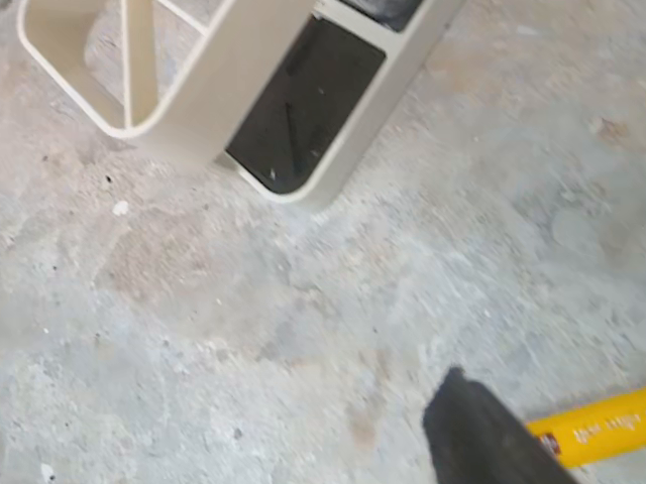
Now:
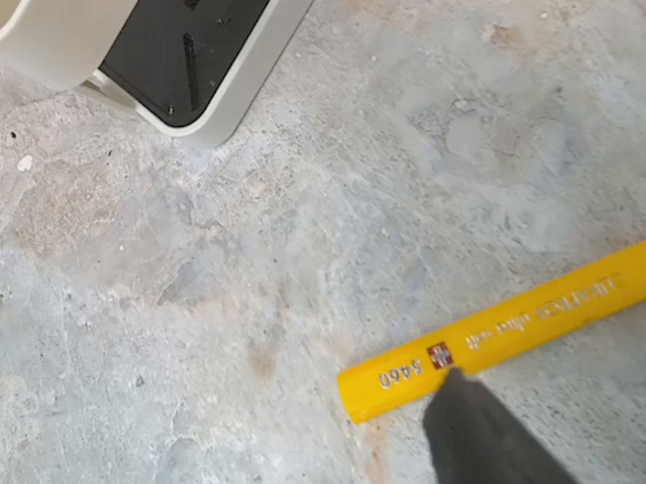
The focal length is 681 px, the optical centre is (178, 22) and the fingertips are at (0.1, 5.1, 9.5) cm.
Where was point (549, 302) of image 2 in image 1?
out of view
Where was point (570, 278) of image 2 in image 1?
out of view
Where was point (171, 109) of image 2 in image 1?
[272, 174]
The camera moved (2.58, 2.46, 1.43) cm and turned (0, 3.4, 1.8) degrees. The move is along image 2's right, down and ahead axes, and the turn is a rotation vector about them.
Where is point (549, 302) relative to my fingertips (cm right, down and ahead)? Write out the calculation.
In image 1: out of view, so can't triangulate
Depth by eye ≈ 17.9 cm
Right of the camera ≈ 9.8 cm
Down from the camera ≈ 6.9 cm
From the fingertips = (right, down, depth) - fingertips = (9.8, 6.9, 17.9) - (0.1, 5.1, 9.5) = (9.7, 1.8, 8.4) cm
If I closed now, would that point be between the fingertips? no
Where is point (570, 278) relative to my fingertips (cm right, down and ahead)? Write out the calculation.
In image 1: out of view, so can't triangulate
Depth by eye ≈ 17.9 cm
Right of the camera ≈ 10.4 cm
Down from the camera ≈ 6.3 cm
From the fingertips = (right, down, depth) - fingertips = (10.4, 6.3, 17.9) - (0.1, 5.1, 9.5) = (10.3, 1.2, 8.4) cm
If I closed now, would that point be between the fingertips? no
